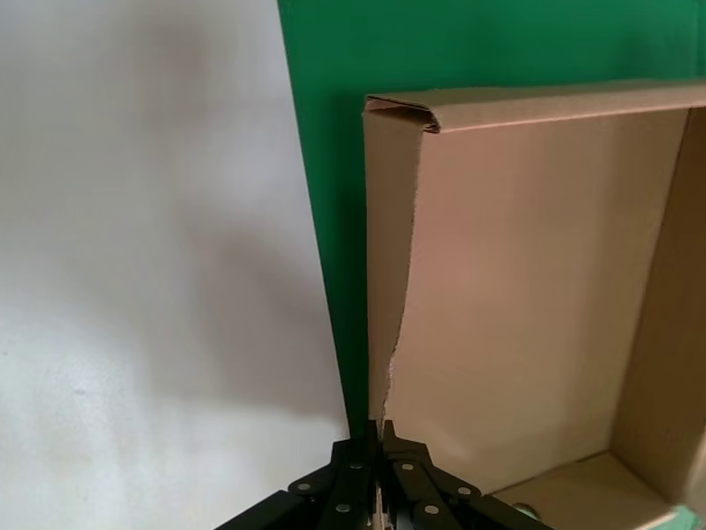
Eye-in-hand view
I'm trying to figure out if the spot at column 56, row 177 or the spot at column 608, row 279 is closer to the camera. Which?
Looks like the spot at column 56, row 177.
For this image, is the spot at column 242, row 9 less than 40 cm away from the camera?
yep
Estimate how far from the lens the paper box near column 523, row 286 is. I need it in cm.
Somewhere near 23.8 cm.
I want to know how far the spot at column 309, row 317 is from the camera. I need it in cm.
20.8 cm from the camera.
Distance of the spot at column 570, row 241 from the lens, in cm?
It's 24.1 cm away.
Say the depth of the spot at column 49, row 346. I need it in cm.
Maybe 16.8 cm.
